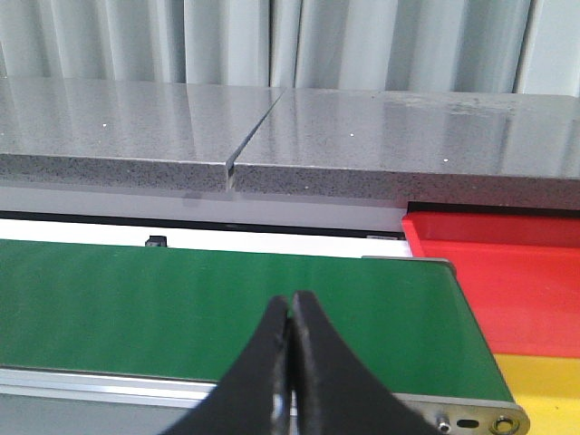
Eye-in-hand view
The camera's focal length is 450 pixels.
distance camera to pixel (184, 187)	55.7 cm
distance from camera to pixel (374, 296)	33.7 cm
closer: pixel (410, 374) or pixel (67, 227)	pixel (410, 374)
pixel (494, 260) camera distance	53.0 cm
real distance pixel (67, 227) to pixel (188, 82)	64.0 cm
